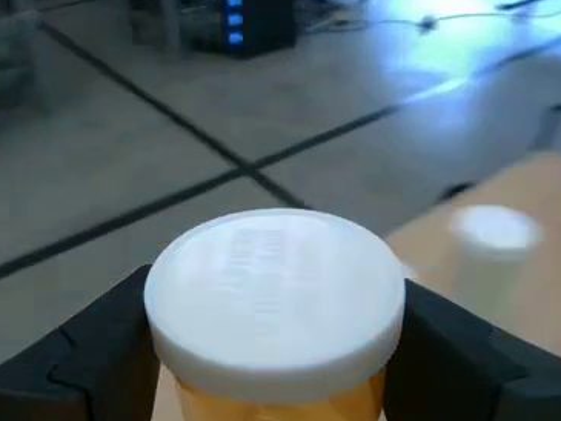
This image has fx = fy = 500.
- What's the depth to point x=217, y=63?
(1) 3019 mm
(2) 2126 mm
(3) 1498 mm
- 1
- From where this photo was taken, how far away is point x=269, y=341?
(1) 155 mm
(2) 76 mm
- 2
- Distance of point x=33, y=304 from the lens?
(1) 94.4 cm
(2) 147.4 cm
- 2
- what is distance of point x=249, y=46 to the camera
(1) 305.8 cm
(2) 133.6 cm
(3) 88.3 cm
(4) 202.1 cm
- 1
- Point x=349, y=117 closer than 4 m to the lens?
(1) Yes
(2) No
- 1
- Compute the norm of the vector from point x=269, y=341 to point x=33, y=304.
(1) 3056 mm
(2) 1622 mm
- 2
